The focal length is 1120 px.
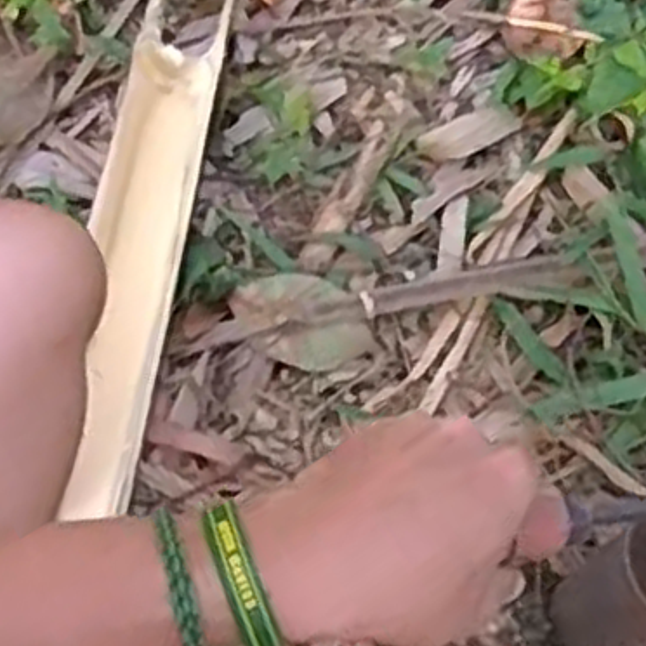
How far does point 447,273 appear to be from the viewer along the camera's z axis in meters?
0.91

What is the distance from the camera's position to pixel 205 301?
2.919 feet

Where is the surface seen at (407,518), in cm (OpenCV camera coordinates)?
(3.0, 6.9, 41.2)

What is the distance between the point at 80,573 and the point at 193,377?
0.52 meters

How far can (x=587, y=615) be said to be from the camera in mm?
777

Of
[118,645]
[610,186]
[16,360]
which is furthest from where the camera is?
[610,186]

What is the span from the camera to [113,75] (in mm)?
988

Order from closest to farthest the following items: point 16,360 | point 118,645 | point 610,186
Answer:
point 118,645, point 16,360, point 610,186

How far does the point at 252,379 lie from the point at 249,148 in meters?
0.20

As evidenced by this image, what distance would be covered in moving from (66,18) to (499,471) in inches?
27.71

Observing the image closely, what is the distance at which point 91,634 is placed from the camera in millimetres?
363

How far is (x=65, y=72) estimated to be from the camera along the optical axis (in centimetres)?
96.6

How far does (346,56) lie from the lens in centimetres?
99.5

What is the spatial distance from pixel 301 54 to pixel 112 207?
239 mm

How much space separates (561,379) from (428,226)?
162mm

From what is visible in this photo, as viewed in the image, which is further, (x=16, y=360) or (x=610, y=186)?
(x=610, y=186)

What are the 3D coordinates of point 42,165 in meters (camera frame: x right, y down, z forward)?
(-0.235, -0.132, 0.934)

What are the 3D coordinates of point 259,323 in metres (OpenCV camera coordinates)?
(-0.050, 0.000, 0.892)

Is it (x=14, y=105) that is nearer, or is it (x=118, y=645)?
(x=118, y=645)

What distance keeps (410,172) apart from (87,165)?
0.28 meters

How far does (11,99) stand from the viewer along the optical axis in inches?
37.09

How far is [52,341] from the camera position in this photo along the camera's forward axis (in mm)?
517

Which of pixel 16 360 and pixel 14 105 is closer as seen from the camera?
pixel 16 360
